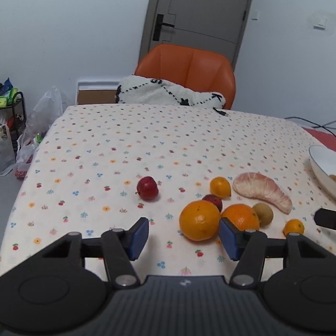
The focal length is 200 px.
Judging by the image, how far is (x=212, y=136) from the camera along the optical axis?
38.3 cm

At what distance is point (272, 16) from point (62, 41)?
1.656 meters

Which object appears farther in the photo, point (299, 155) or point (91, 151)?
point (299, 155)

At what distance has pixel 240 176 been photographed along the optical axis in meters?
0.262

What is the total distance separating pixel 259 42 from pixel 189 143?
155.3 centimetres

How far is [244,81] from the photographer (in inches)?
61.36

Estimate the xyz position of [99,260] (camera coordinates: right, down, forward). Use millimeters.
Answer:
(-61, 79, 154)

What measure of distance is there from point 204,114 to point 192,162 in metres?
0.232

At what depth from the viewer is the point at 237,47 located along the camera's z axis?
154.4 cm

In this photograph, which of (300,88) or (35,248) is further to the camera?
(300,88)

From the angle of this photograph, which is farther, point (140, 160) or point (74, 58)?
point (74, 58)

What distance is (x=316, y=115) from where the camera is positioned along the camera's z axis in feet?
3.035

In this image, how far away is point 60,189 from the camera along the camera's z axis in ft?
0.700

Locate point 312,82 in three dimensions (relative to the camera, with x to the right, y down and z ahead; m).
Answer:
(0.864, -0.534, 0.906)

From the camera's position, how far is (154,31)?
1.335 metres

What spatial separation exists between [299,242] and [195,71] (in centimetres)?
97.1

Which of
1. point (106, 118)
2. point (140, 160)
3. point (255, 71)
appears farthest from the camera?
point (255, 71)

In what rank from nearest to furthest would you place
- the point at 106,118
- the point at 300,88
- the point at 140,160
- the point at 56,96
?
1. the point at 140,160
2. the point at 106,118
3. the point at 300,88
4. the point at 56,96

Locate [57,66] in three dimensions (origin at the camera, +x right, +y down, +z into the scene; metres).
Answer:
(-0.910, -0.824, 1.294)

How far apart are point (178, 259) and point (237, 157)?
222mm

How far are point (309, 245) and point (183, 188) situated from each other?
0.184 meters

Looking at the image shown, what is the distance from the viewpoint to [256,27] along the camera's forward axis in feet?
4.217

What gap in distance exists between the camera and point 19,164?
43.46 inches
